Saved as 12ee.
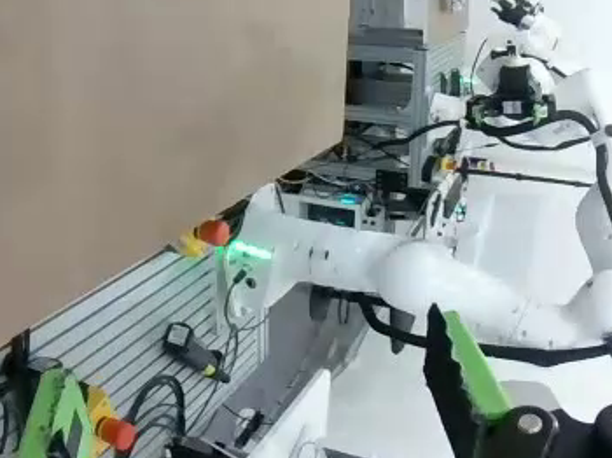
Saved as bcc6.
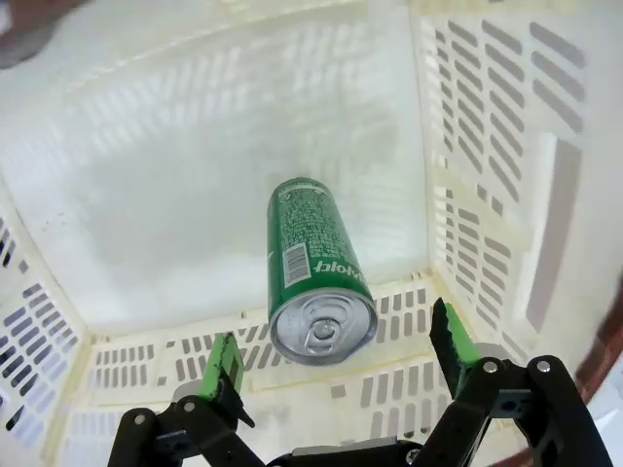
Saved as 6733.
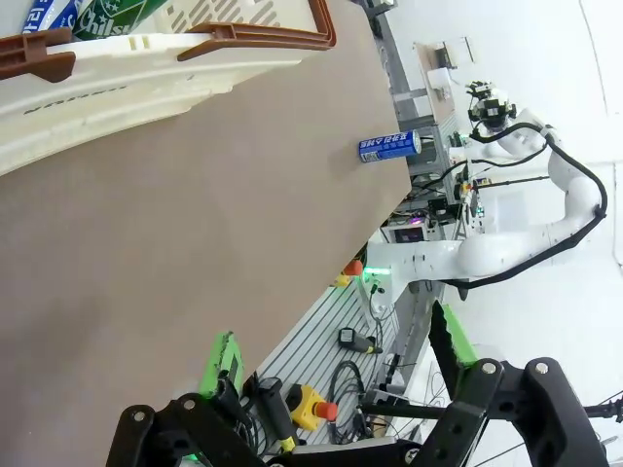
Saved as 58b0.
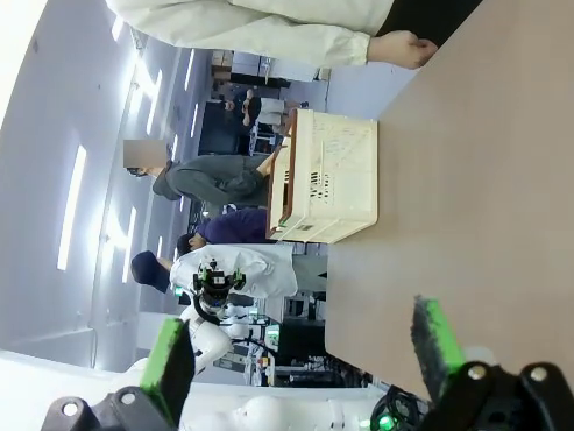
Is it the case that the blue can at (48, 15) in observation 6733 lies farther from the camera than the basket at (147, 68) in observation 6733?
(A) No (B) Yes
(B) Yes
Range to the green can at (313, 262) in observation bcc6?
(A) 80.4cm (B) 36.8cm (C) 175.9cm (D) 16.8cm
(D) 16.8cm
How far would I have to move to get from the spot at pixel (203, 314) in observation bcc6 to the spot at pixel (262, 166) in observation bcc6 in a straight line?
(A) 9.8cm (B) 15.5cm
(B) 15.5cm
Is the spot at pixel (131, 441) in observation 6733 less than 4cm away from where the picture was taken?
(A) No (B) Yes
(A) No
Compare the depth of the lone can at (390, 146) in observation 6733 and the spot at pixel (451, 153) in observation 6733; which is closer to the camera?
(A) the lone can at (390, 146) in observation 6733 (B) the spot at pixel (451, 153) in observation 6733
(A) the lone can at (390, 146) in observation 6733
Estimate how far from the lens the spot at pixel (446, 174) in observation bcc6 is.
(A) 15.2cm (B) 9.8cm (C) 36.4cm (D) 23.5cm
(D) 23.5cm
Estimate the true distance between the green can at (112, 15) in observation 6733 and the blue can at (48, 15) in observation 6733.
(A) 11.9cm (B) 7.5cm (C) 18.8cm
(B) 7.5cm
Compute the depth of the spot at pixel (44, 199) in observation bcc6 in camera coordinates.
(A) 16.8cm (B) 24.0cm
(B) 24.0cm
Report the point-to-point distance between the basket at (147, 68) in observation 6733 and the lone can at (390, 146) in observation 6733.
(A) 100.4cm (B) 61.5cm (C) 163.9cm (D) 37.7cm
(B) 61.5cm
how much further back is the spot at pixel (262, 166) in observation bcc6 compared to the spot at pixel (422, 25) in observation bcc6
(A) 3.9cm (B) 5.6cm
(B) 5.6cm
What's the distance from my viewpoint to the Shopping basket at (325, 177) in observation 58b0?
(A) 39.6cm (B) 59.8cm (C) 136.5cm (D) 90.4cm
(D) 90.4cm
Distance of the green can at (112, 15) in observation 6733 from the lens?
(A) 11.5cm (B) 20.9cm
(B) 20.9cm
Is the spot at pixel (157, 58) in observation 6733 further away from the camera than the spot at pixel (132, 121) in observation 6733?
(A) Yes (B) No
(B) No
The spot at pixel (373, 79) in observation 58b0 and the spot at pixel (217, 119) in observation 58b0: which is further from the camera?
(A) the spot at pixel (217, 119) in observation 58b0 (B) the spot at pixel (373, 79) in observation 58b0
(A) the spot at pixel (217, 119) in observation 58b0
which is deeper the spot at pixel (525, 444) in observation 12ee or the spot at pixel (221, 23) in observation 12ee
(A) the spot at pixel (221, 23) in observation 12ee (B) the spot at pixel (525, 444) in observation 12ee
(A) the spot at pixel (221, 23) in observation 12ee
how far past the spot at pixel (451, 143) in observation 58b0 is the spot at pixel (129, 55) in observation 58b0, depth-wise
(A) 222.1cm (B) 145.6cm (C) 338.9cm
(C) 338.9cm
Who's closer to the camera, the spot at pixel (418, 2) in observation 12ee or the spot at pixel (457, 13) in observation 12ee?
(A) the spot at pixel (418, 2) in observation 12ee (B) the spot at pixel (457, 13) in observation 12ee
(B) the spot at pixel (457, 13) in observation 12ee
